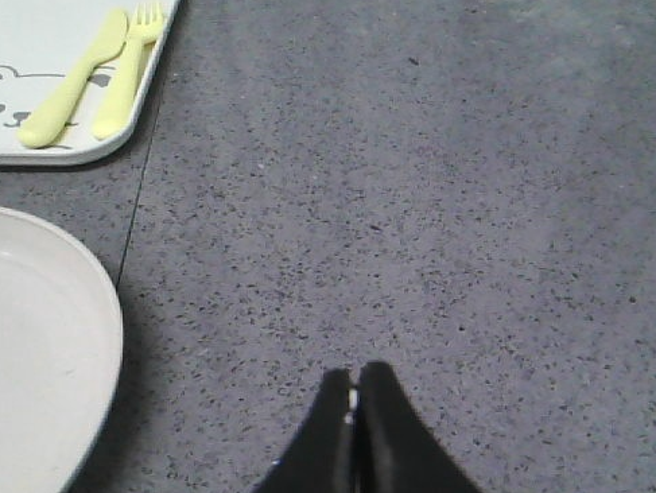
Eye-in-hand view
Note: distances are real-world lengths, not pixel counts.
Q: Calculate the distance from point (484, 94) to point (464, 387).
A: 230 mm.
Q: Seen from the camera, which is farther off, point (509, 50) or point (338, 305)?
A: Point (509, 50).
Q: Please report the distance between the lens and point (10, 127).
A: 395 mm.
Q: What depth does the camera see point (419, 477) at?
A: 78 mm.
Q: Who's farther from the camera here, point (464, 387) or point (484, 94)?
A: Point (484, 94).
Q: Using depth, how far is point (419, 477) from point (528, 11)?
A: 516 mm.
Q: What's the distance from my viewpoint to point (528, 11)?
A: 524 mm.
